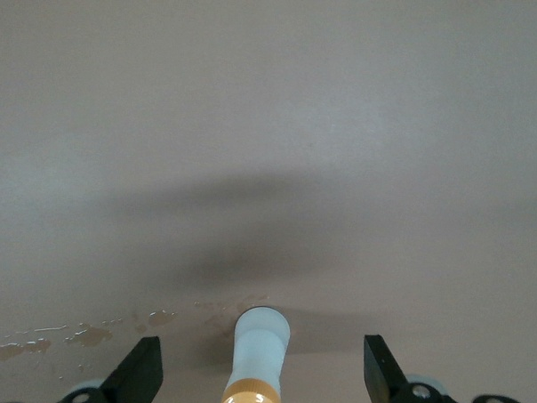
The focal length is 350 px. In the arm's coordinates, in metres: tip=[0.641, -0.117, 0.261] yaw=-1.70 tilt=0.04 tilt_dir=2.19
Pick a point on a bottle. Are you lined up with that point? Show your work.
Bottle: pixel (259, 365)
Spot straight below the gripper: (282, 231)
Error right in the picture ≈ -0.020 m
Error up in the picture ≈ -0.110 m
Picture right, in the arm's axes = (cos(yaw), sin(yaw)) = (cos(-1.70), sin(-1.70)) = (-0.129, -0.992)
Picture up, in the arm's axes = (-sin(yaw), cos(yaw)) = (0.992, -0.129)
Move = error right × picture right + error up × picture up = -0.020 × (-0.129, -0.992) + (-0.110) × (0.992, -0.129) = (-0.107, 0.034) m
Goal = tip + move = (0.641, -0.117) + (-0.107, 0.034) = (0.534, -0.083) m
Distance to move = √((-0.107)² + 0.034²) = 0.112 m
Lined up (within 0.02 m)? 0.112 ≥ 0.02, so no
